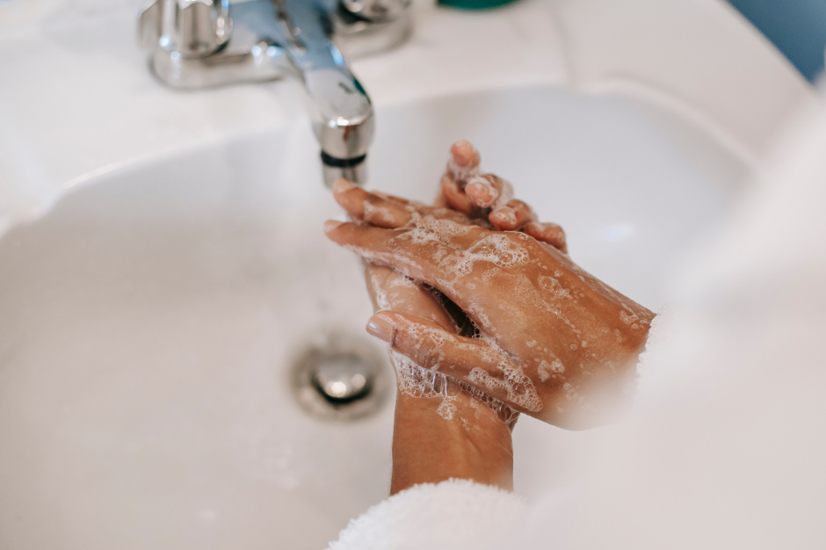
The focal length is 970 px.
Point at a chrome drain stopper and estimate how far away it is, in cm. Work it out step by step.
Pixel: (339, 382)
Edges: (295, 379), (386, 387)
Span in the image = √((386 - 295)² + (387 - 379)²) = 91 px
Physical span ≈ 5.8 cm
Distance = focal length × physical span / span in the image = 970 × 5.8 / 91 = 61.8 cm
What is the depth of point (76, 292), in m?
0.550
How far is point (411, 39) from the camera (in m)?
0.618
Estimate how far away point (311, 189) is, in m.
0.603
